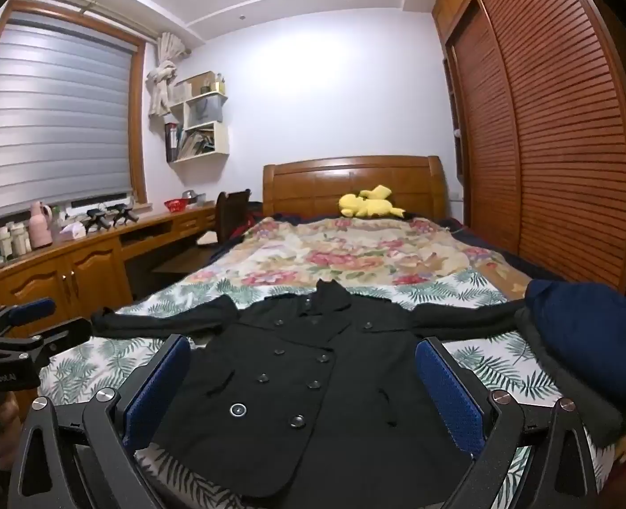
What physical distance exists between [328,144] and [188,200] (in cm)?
128.0

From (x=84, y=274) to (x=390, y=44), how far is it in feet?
9.117

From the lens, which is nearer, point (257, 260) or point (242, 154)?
point (257, 260)

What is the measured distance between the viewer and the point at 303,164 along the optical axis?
2186 mm

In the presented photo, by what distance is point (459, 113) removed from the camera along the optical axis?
1500 millimetres

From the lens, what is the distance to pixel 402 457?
25.7 cm

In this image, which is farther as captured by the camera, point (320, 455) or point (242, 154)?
point (242, 154)

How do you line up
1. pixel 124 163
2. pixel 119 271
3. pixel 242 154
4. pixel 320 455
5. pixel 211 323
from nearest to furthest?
1. pixel 320 455
2. pixel 211 323
3. pixel 119 271
4. pixel 124 163
5. pixel 242 154

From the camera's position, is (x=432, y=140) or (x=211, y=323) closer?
(x=211, y=323)

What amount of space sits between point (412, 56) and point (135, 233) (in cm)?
256.9

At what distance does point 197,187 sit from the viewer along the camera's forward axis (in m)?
2.438

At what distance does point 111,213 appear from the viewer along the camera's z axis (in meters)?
1.422

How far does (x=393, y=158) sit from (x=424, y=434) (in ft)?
6.844

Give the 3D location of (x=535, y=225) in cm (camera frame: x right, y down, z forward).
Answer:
(91.8, -12.4, 84.3)

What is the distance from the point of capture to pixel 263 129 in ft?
7.227

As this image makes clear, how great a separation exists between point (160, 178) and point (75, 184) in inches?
34.81

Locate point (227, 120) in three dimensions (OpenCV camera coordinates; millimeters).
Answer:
(-786, -1248, 2224)

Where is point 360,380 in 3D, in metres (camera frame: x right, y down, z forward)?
(0.083, 0.215, 0.428)

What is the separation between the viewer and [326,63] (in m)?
1.967

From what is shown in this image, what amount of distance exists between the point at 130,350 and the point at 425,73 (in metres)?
2.631

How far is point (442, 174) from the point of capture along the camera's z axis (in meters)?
1.996

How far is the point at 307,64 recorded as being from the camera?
6.538 ft

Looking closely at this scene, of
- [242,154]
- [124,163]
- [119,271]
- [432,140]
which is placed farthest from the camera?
[242,154]
